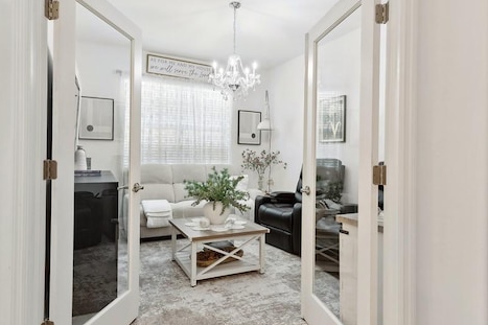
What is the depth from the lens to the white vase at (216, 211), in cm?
300.2
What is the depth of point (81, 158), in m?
1.67
